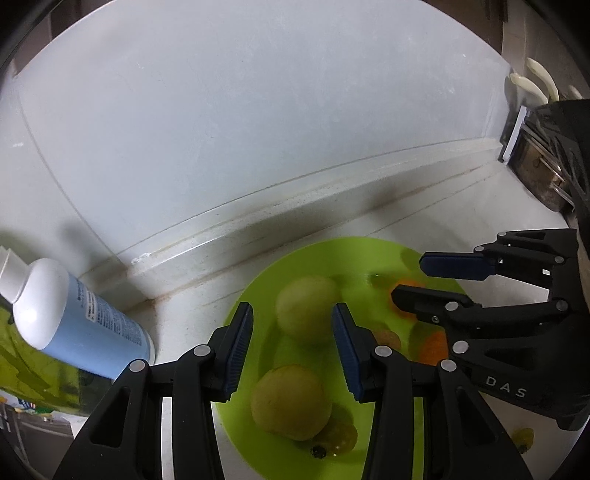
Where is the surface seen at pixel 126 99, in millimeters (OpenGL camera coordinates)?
(-99, 90, -84)

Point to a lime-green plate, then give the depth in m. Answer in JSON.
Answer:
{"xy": [332, 247], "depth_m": 0.200}

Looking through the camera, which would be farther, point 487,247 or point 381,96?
point 381,96

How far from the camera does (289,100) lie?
13.6cm

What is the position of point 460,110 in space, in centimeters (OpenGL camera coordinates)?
(23.5, 19.6, -20.6)

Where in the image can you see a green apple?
(306, 314)

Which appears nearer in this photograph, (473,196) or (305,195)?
(305,195)

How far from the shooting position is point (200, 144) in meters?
0.13

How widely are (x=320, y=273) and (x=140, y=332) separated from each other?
0.17 metres

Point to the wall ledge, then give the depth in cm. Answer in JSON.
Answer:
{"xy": [258, 218], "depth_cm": 19.6}

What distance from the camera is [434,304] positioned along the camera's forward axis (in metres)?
0.11

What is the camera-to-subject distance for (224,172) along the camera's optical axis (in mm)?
159

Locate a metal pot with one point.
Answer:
(542, 177)

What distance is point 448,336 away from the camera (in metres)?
0.08

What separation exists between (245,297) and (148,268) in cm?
9.4

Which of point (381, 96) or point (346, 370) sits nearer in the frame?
point (346, 370)

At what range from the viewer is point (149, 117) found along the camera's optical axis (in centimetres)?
10.2

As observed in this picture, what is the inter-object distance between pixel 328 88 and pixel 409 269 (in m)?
0.17

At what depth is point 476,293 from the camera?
0.18 metres

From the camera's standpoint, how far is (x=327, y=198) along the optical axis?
21.1cm
